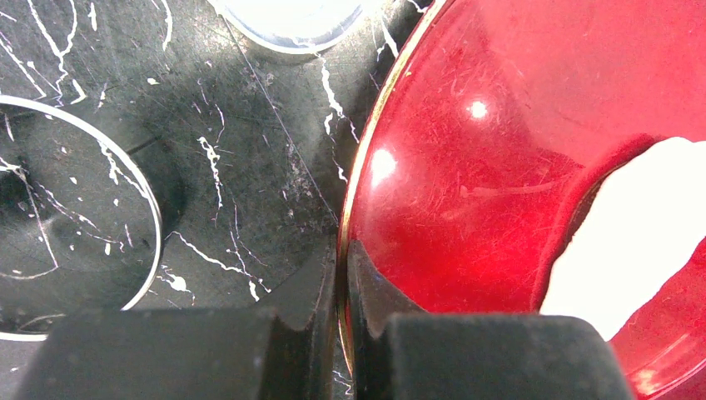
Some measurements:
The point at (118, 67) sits 12 cm from the camera.
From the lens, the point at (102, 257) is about 13 cm away.
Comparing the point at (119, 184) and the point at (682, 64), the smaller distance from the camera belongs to the point at (119, 184).
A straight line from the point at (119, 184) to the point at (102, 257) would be 3 cm long.
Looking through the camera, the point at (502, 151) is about 15 cm away.
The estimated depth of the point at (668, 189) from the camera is 17 cm.
